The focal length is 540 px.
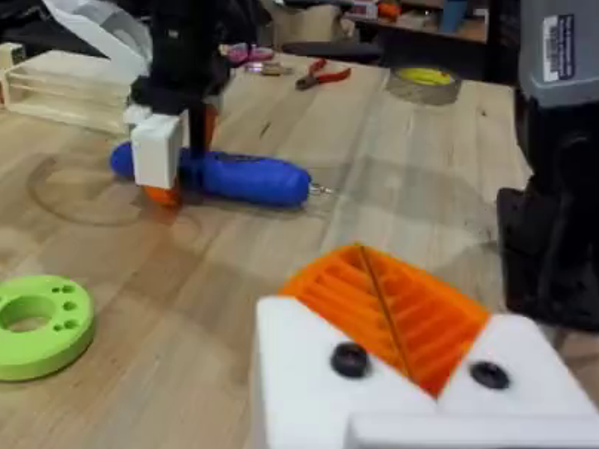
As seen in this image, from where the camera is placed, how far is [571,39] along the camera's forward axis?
38.8 cm

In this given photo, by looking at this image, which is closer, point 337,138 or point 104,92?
point 104,92

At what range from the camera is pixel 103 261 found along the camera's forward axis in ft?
1.43

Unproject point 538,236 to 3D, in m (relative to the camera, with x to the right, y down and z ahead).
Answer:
(0.199, 0.010, 0.484)

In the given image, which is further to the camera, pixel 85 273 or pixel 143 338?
pixel 85 273

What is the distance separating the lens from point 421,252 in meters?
0.50

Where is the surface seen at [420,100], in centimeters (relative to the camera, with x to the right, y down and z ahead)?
(17.4, -18.2, 81.8)

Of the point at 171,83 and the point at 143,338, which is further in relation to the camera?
the point at 171,83

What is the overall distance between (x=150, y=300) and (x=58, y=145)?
11.72 inches

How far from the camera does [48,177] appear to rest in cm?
54.1

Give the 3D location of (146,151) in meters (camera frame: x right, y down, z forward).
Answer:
(-0.132, -0.063, 0.453)

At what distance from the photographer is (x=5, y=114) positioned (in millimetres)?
657

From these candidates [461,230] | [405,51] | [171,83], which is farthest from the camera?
[405,51]

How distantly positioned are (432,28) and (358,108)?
1378 millimetres

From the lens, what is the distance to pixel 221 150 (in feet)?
2.08

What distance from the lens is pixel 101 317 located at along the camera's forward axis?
0.38 meters

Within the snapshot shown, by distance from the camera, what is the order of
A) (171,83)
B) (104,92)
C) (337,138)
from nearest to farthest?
(171,83), (104,92), (337,138)

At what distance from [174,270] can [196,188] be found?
119 millimetres

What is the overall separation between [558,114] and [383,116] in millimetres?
366

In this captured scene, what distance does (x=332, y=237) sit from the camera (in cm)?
50.3

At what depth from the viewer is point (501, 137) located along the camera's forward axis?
2.416ft

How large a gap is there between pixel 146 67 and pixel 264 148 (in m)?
0.20

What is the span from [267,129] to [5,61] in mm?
379
